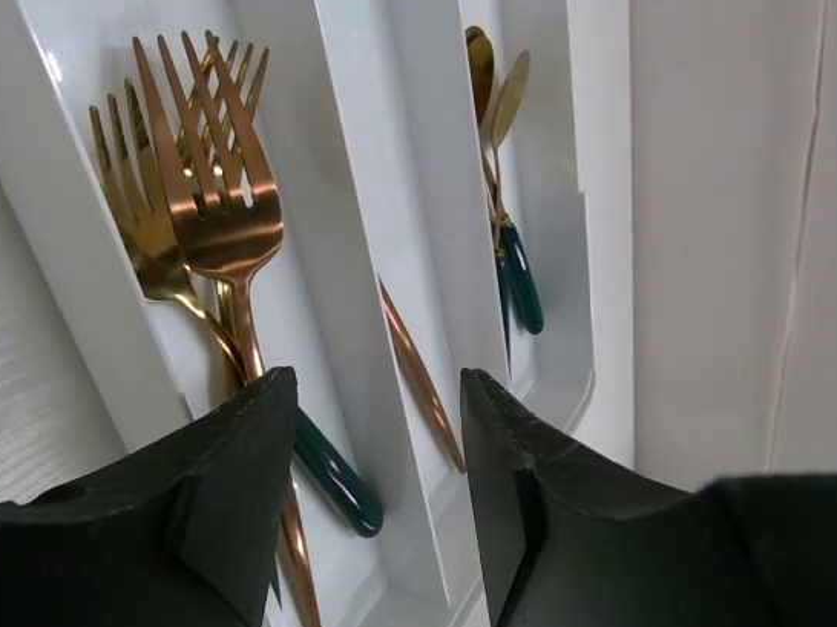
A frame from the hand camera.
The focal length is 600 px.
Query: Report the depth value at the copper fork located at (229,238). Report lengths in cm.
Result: 15.1 centimetres
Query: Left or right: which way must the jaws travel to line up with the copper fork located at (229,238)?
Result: left
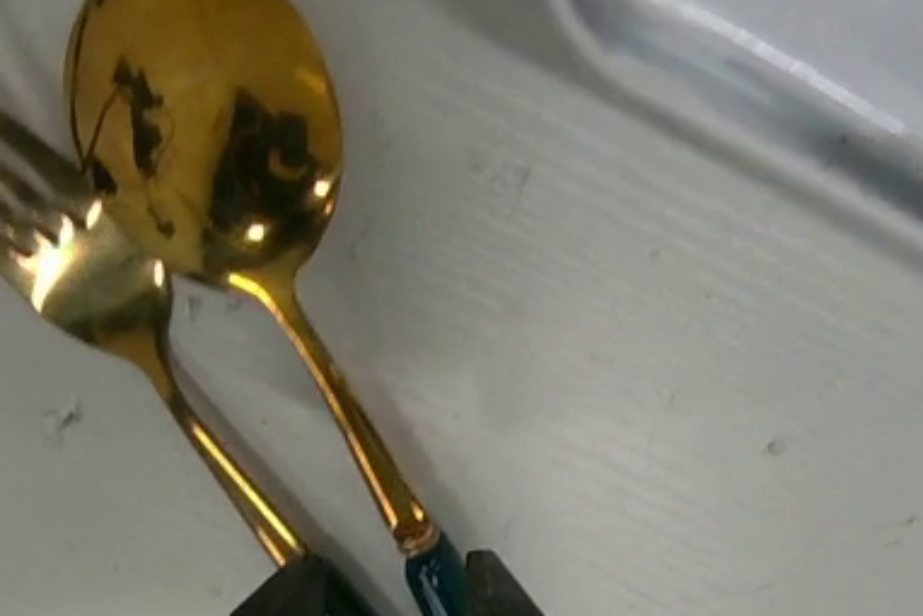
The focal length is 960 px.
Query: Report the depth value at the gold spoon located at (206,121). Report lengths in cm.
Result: 13.5 centimetres
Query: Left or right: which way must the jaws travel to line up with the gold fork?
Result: left
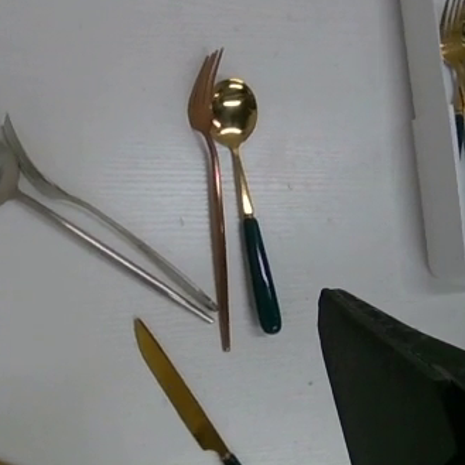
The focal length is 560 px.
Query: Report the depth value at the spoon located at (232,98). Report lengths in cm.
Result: 39.2 centimetres
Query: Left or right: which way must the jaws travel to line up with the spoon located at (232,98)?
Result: right
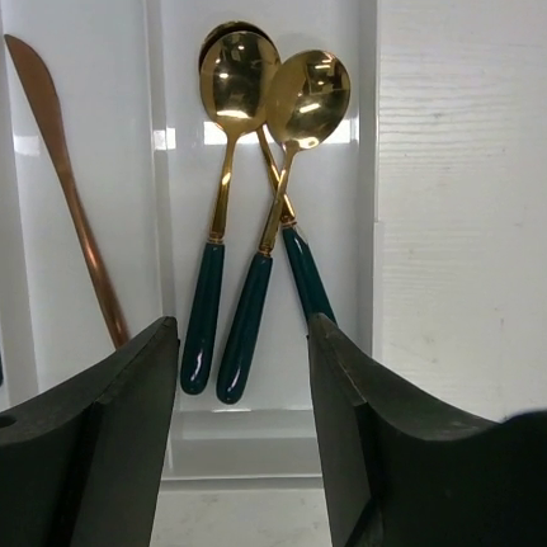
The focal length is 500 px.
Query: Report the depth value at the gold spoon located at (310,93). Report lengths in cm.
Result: 22.6 centimetres
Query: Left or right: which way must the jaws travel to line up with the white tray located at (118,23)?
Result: left
